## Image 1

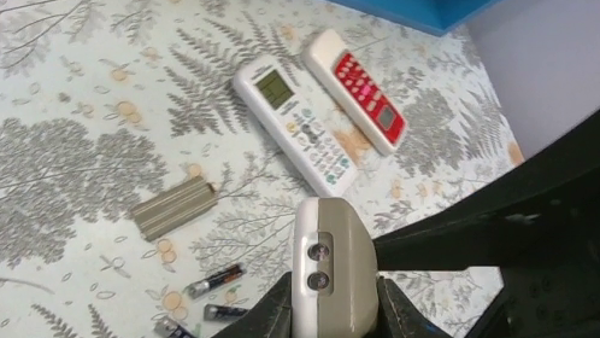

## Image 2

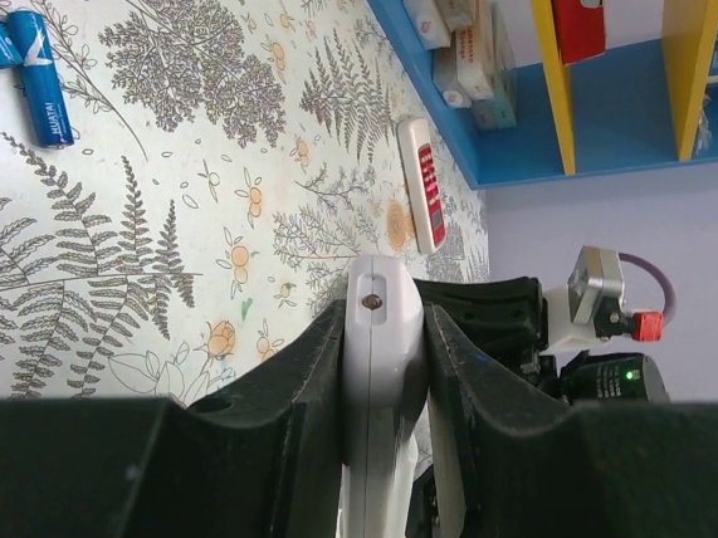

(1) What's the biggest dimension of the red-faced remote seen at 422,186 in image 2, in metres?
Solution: around 0.132 m
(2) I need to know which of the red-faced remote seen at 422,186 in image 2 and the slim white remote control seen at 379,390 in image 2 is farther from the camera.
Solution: the red-faced remote
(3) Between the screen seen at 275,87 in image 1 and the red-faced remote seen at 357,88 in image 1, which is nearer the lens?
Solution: the screen
